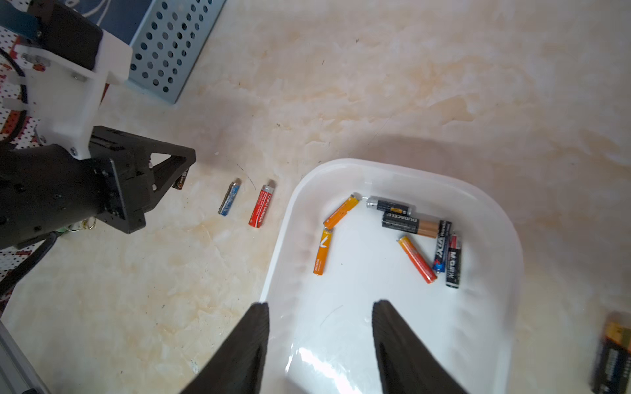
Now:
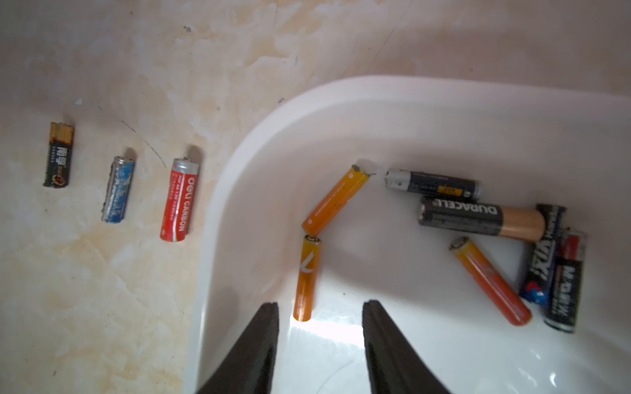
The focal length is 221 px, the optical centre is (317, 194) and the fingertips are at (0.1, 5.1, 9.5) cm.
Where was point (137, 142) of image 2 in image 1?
[242, 175]
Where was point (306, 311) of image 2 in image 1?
[320, 268]
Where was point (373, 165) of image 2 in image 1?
[360, 195]
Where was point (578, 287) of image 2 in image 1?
[459, 263]
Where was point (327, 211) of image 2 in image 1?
[337, 216]
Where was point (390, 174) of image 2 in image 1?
[369, 200]
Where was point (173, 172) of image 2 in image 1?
[262, 191]
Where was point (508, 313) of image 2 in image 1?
[424, 275]
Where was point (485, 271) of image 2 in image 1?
[412, 252]
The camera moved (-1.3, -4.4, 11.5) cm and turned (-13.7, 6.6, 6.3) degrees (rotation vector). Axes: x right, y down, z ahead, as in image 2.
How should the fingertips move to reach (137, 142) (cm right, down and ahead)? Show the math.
Match in image 1: (242, 175)
Lens distortion: small
Without the rotation = (242, 175) rotated by (13.7, -6.6, -6.3) degrees = (203, 128)
Parallax in x = 203 − 137 = 66 px
Pixels from centre = 203 − 317 = -114 px
Depth = (focal length × move right − pixels from centre × move ahead) / parallax = (221 × (-1.3) − (-114) × 11.5) / 66 = (-287.3 − (-1311)) / 66 = 1023.7 / 66 = 15.5 cm
Right of the camera ≈ -12.7 cm
Down from the camera ≈ -3.4 cm
From the fingertips = (right, down, depth) − fingertips = (-12.7, -3.4, 15.5) − (0.1, 5.1, 9.5) = (-12.8, -8.5, 6.0) cm
Is that point where the fingertips would close? no
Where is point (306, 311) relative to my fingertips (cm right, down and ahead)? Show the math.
Match in image 1: (320, 268)
Lens distortion: small
Without the rotation = (320, 268) rotated by (13.7, -6.6, -6.3) degrees = (300, 213)
Parallax in y = 213 − 311 = -98 px
Pixels from centre = 213 − 194 = 19 px
Depth = (focal length × move down − pixels from centre × move ahead) / parallax = (221 × (-4.4) − 19 × 11.5) / (-98) = (-972.4 − 218.5) / (-98) = -1190.9 / (-98) = 12.2 cm
Right of the camera ≈ -0.6 cm
Down from the camera ≈ 6.0 cm
From the fingertips = (right, down, depth) − fingertips = (-0.6, 6.0, 12.2) − (0.1, 5.1, 9.5) = (-0.7, 0.9, 2.7) cm
Is that point where the fingertips would close? no
